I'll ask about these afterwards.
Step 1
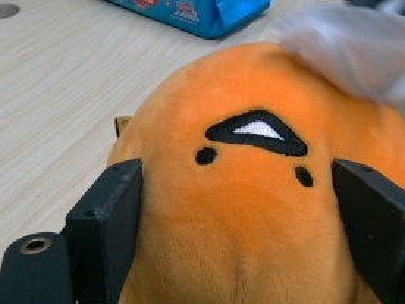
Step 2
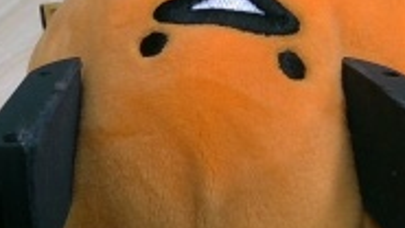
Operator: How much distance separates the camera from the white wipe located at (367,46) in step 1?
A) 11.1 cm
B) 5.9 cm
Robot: A) 11.1 cm
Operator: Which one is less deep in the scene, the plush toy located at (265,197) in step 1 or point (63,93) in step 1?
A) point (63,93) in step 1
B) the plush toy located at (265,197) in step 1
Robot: B) the plush toy located at (265,197) in step 1
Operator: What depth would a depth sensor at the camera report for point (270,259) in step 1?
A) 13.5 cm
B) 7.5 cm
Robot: B) 7.5 cm
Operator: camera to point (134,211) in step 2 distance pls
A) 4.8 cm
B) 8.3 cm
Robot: B) 8.3 cm
